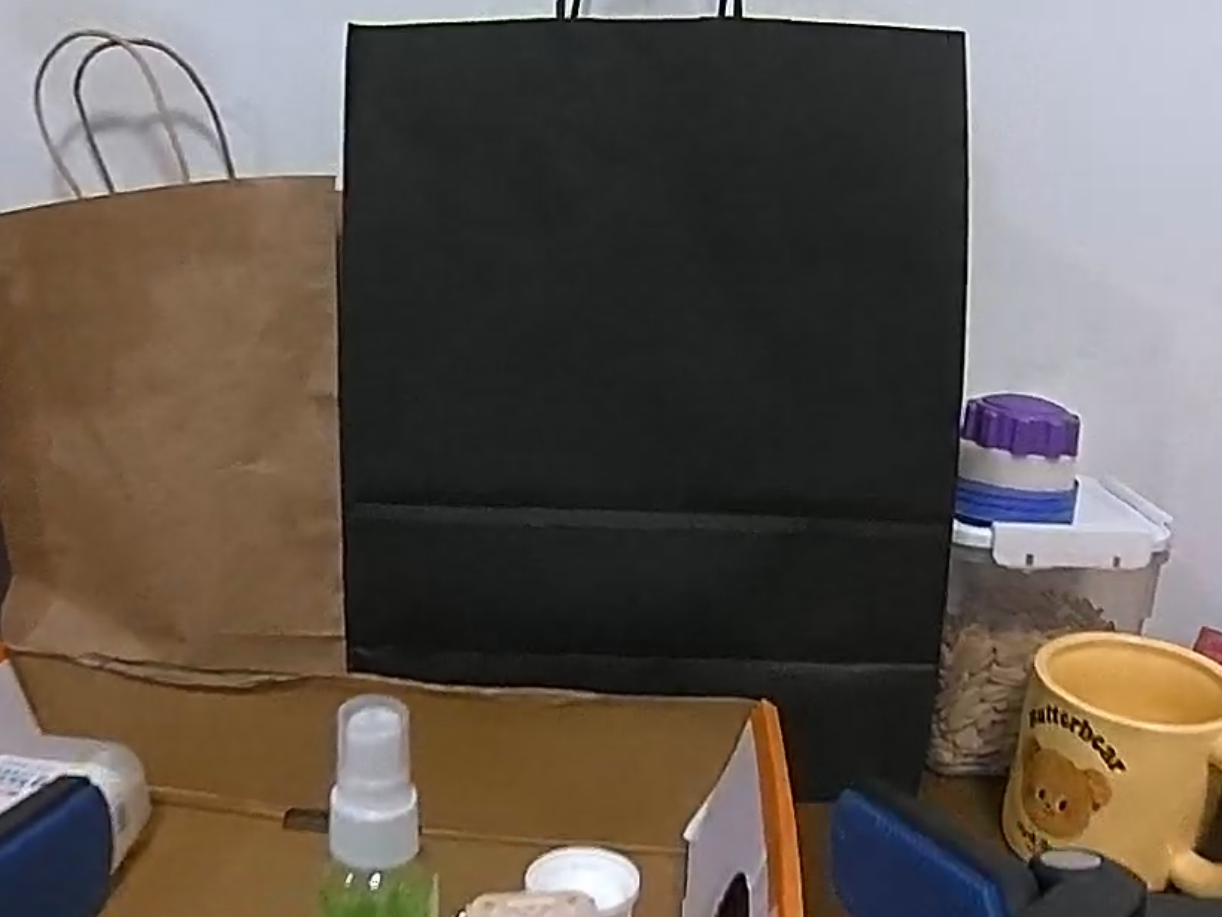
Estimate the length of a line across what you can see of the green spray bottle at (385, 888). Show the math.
Physical size ≈ 3.0 cm
Endpoints: (321, 891), (436, 886)
Size in pixels = √((436 − 321)² + (891 − 886)²) = 115 px
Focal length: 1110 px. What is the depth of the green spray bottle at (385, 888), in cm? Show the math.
Depth = focal length × physical size ÷ size in pixels = 1110 × 3.0 ÷ 115 = 29.0 cm
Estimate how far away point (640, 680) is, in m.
0.462
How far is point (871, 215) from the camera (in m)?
0.397
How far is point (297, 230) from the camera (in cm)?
49.5
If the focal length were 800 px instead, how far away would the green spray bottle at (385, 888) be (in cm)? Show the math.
Depth = focal length × physical size ÷ size in pixels = 800 × 3.0 ÷ 115 = 20.9 cm
